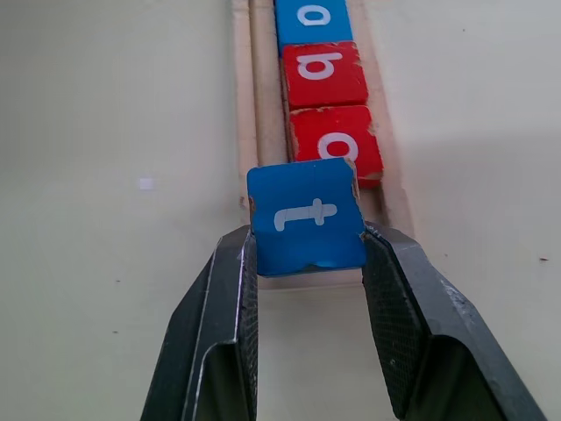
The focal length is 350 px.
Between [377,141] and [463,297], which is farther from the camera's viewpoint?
[377,141]

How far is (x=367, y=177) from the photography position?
115 millimetres

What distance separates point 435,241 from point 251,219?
0.213 feet

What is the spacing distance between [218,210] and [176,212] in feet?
0.051

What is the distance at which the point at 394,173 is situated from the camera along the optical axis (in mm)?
124

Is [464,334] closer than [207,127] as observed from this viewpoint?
Yes

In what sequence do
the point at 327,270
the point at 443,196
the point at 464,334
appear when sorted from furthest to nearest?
the point at 443,196
the point at 327,270
the point at 464,334

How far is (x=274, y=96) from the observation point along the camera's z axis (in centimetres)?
13.5

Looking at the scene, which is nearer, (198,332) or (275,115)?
(198,332)

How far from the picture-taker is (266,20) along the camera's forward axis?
14.7cm

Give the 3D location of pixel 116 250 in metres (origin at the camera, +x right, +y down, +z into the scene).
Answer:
(-0.056, 0.014, 0.121)

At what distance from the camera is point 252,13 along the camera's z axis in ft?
0.489

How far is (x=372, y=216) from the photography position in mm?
120

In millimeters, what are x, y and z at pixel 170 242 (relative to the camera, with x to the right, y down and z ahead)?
(-37, 11, 121)

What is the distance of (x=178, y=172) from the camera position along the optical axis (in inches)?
5.12

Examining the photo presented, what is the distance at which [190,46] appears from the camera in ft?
0.491

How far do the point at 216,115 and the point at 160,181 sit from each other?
3.4 centimetres

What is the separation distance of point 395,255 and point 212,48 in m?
0.122

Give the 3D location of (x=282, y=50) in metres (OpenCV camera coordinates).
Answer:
(0.003, -0.062, 0.133)

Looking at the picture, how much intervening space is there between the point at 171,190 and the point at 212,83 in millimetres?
49

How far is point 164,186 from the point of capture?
129 mm

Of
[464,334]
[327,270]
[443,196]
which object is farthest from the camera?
[443,196]
